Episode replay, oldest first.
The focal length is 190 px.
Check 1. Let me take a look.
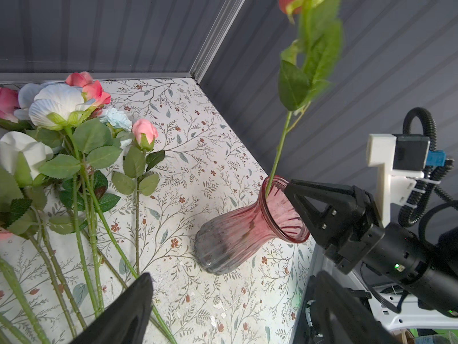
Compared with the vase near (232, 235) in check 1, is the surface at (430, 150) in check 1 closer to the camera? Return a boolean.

true

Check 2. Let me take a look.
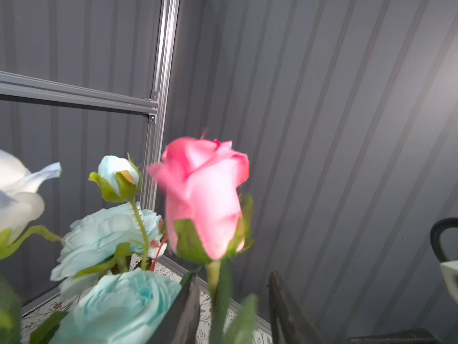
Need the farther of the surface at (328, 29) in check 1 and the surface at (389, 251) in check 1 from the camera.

The surface at (389, 251) in check 1 is the more distant one.

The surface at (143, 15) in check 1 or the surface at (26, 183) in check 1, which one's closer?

Should be the surface at (26, 183) in check 1.

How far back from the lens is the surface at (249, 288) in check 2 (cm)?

Approximately 59.0 cm.

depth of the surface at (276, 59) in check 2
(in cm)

It's about 45.1 cm away.

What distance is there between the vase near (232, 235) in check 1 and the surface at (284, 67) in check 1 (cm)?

Approximately 23.4 cm.

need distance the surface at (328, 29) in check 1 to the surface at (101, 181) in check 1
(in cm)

Approximately 38.9 cm.

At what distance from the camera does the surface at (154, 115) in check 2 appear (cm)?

Roughly 60.1 cm from the viewpoint.

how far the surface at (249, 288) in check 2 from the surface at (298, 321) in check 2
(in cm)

Straight line: 60.1 cm.

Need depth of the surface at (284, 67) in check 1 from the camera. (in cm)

Roughly 18.6 cm.

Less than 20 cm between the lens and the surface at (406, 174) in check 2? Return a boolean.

false

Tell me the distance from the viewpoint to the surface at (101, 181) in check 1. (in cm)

Close to 35.1 cm.

